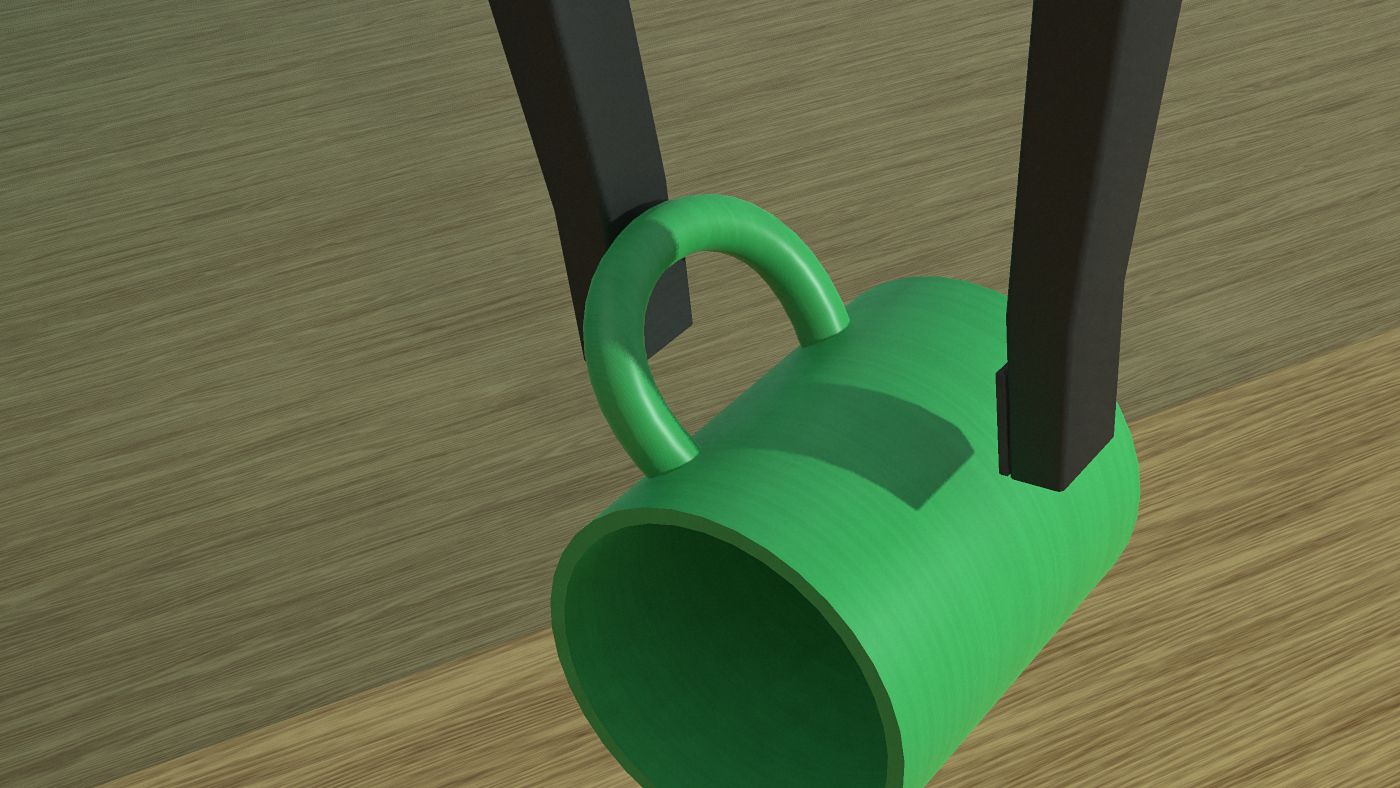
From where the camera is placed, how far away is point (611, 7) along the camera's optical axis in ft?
1.230

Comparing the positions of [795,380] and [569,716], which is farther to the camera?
[569,716]

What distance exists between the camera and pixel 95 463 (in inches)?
90.25

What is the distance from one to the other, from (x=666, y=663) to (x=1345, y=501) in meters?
0.551

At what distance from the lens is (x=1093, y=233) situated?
0.325 metres

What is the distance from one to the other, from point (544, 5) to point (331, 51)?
3.162 m

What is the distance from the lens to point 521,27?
368mm

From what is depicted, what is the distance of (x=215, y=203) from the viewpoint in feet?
9.552

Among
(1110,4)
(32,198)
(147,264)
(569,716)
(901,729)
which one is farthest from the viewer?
(32,198)

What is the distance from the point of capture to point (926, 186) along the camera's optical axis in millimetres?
2826

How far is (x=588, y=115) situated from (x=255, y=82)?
3.056 m

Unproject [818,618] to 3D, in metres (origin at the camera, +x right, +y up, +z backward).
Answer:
(0.022, -0.043, -0.429)

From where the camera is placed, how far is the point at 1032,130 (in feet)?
1.048

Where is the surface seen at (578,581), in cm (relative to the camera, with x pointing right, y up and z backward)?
(-2.1, -3.2, -38.3)

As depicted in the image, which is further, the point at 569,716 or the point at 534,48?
the point at 569,716

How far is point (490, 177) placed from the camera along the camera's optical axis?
293.8 cm

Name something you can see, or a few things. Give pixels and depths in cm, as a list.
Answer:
- mug (833, 514): 35.5 cm

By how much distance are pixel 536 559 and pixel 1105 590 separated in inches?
50.03
